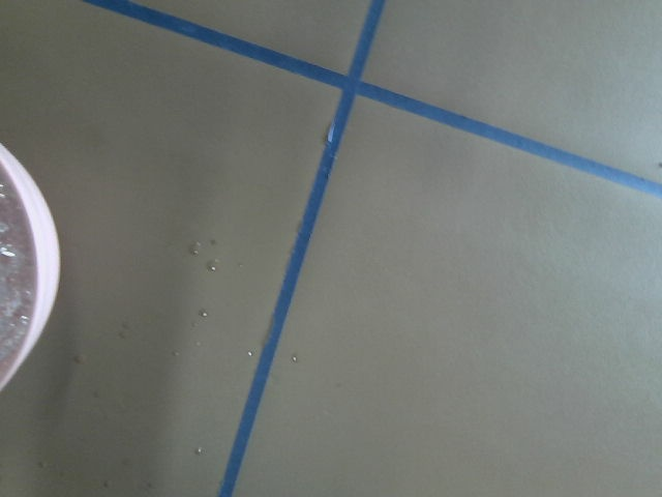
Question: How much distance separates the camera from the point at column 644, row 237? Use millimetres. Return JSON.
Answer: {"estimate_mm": 389}

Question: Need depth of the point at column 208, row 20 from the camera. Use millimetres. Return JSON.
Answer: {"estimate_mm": 333}

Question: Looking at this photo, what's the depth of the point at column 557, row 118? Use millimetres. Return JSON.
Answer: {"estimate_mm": 370}

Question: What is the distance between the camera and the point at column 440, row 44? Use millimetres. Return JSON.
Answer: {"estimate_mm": 353}

